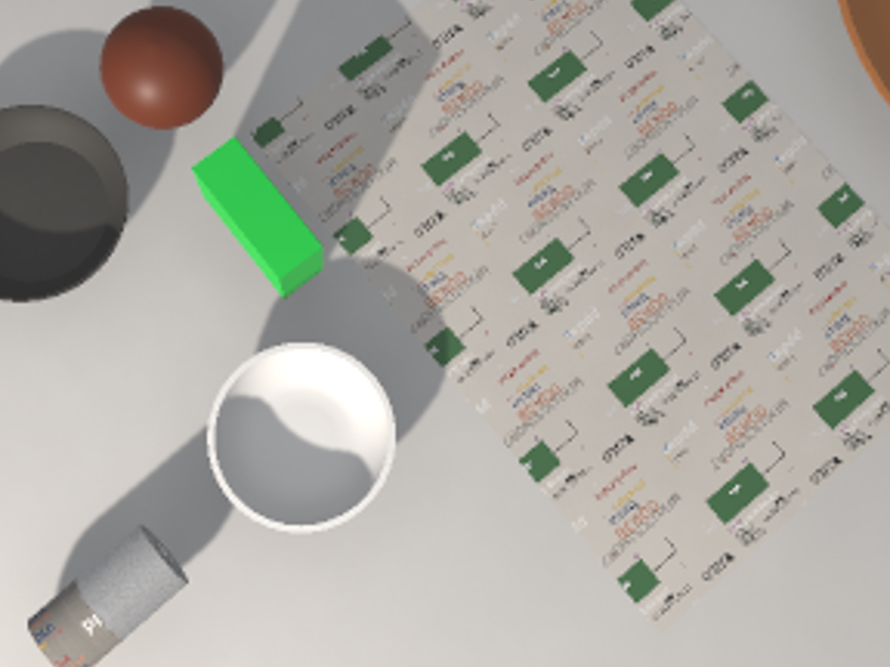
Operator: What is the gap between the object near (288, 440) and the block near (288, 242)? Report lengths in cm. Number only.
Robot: 2.4
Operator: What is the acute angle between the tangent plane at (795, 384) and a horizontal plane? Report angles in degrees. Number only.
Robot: 0
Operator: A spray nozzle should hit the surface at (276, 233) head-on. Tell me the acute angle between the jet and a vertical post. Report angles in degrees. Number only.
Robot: 0
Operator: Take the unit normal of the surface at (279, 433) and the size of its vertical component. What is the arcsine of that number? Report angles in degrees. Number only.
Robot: 90
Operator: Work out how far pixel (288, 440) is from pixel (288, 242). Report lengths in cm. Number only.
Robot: 9.4
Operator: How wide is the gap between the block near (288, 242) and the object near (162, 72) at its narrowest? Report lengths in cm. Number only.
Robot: 2.5
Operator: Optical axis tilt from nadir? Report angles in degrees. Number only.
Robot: 10
